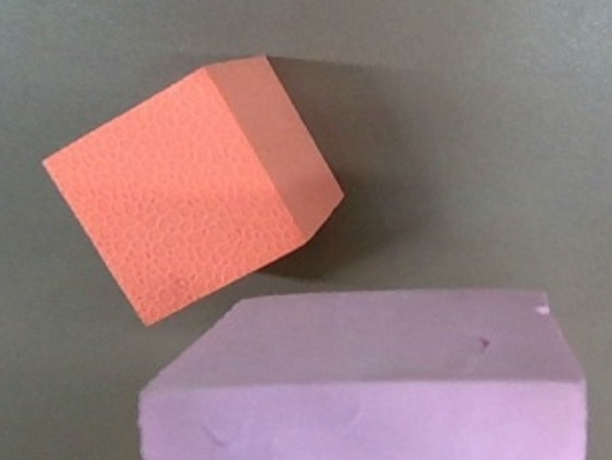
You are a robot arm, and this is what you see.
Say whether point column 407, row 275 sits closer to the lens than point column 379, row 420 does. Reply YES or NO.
NO
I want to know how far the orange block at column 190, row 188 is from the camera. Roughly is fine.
about 243 mm
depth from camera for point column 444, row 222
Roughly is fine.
about 294 mm
